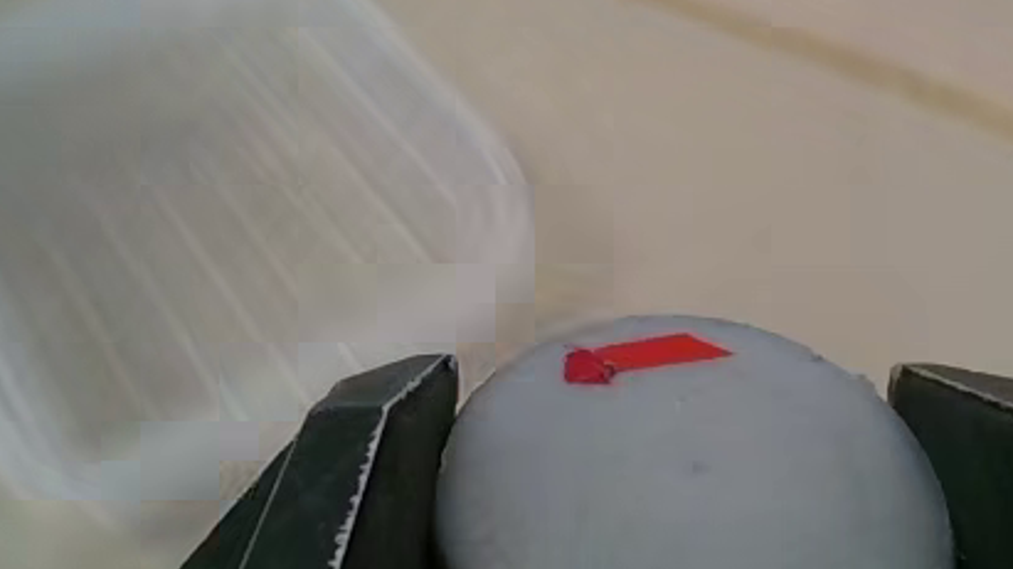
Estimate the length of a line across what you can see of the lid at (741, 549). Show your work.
Actual span: about 4.2 cm
Edge pixels: (439, 549), (952, 549)
Span in the image = 952 - 439 = 513 px
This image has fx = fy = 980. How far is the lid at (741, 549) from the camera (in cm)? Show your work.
Depth = focal length * actual span / span in the image = 980 * 4.2 / 513 = 8.0 cm
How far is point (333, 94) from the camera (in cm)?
26.1
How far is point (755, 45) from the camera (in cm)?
29.1
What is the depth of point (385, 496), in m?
0.072
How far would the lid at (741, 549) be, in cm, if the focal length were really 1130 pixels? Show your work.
Depth = focal length * actual span / span in the image = 1130 * 4.2 / 513 = 9.3 cm
